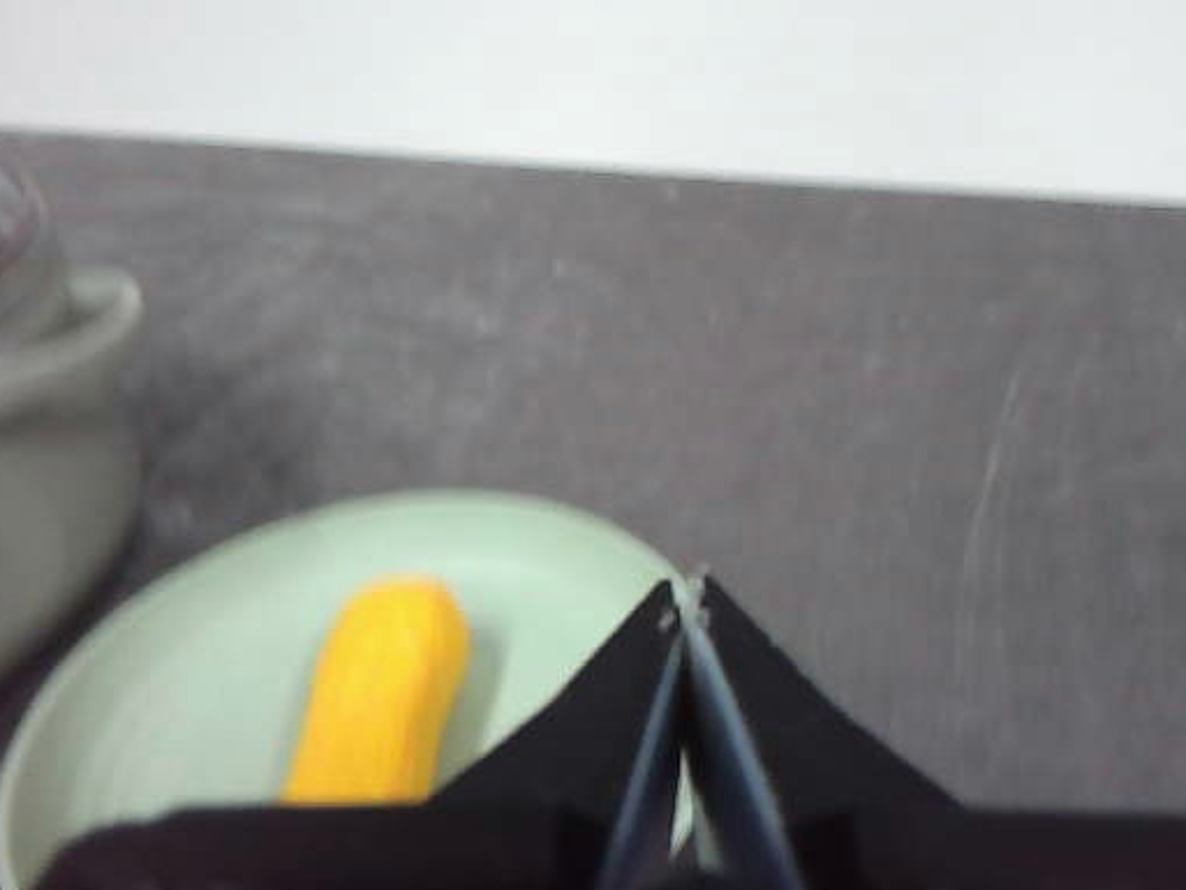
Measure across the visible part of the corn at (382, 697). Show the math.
Physical size ≈ 4.2 cm
Edges: (310, 676), (450, 717)
Size in pixels = sqrt((450 - 310)^2 + (717 - 676)^2) = 146 px
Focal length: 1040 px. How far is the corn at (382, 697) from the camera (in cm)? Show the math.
Depth = focal length * physical size / size in pixels = 1040 * 4.2 / 146 = 29.9 cm
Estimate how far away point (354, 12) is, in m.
0.781
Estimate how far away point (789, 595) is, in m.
0.383
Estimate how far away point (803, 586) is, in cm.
38.8
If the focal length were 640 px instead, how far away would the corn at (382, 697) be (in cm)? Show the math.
Depth = focal length * physical size / size in pixels = 640 * 4.2 / 146 = 18.4 cm
